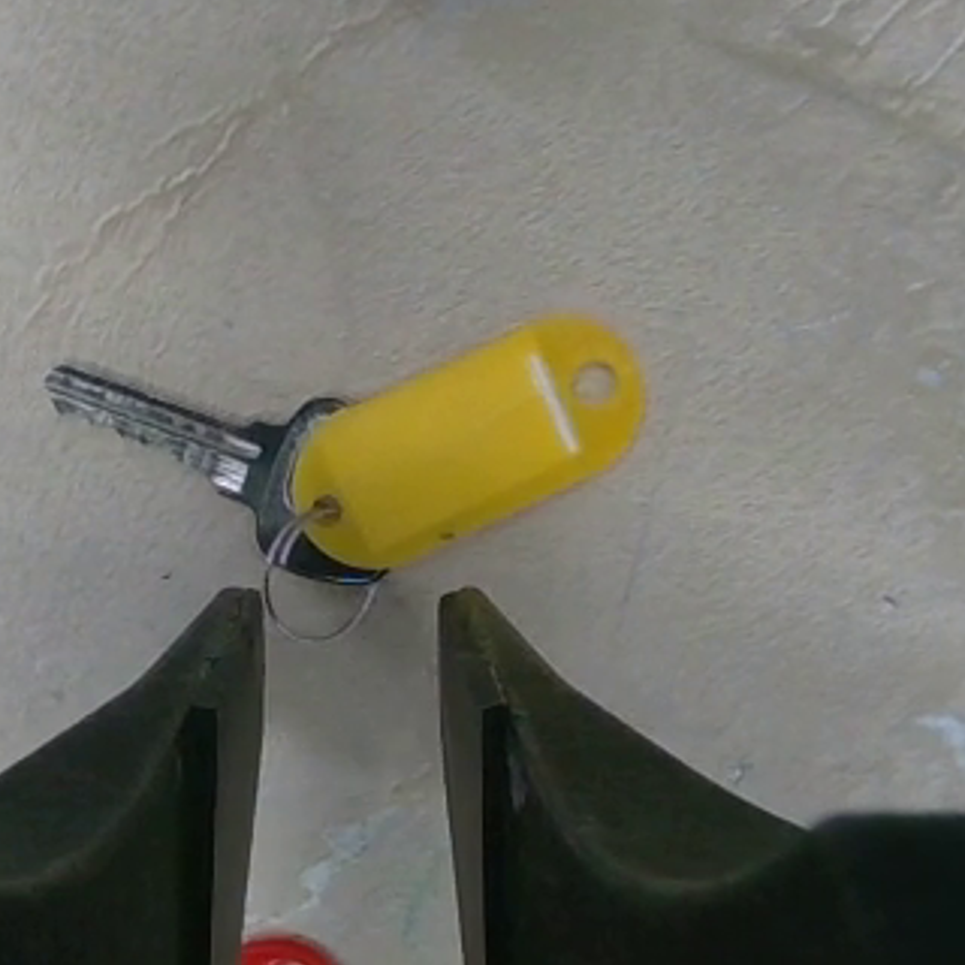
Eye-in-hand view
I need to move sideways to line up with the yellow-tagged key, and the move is 2 cm to the right.
